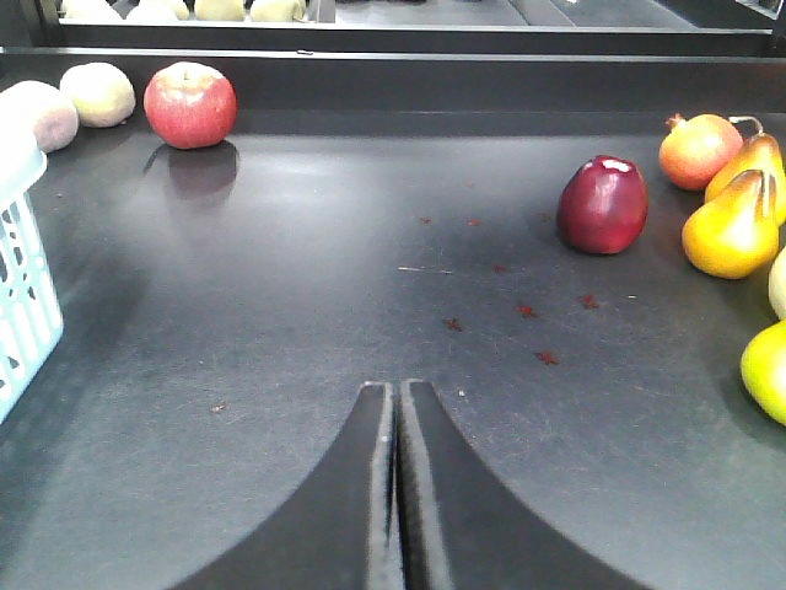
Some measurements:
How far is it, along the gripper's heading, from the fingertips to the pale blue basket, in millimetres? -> approx. 267 millimetres
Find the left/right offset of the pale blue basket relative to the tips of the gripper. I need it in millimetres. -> 234 millimetres left
